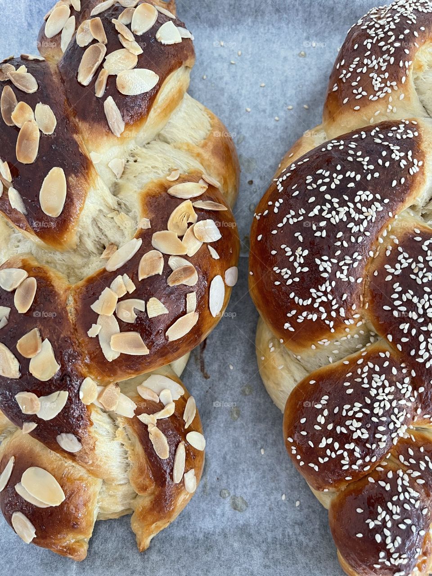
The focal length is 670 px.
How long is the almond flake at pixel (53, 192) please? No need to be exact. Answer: close to 0.02 m
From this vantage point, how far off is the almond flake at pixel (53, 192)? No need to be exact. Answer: Roughly 0.28 m from the viewpoint.
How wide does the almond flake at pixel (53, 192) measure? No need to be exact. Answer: I'd say 0.01 m.
